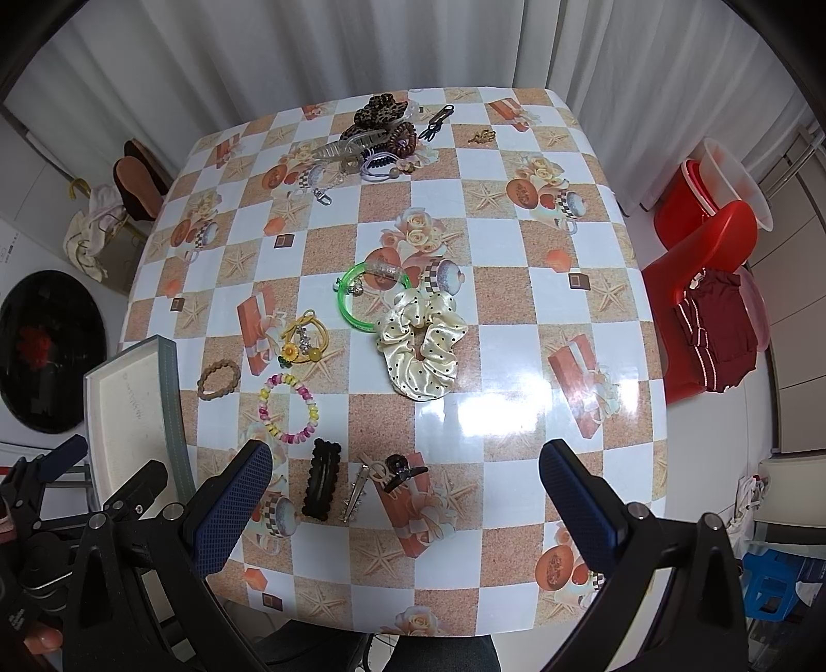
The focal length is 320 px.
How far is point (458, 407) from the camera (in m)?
0.293
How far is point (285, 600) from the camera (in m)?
0.253
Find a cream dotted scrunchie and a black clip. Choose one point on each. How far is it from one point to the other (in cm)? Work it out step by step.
Cream dotted scrunchie: at (426, 379), depth ≈ 28.6 cm
Black clip: at (434, 124), depth ≈ 39.0 cm
Gap across the image ≈ 36.9 cm
Depth gap = 39.0 − 28.6 = 10.4 cm
Straight-line distance = √(gap across the image² + depth gap²) = √(36.9² + 10.4²) = 38.3 cm
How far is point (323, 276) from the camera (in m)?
0.341
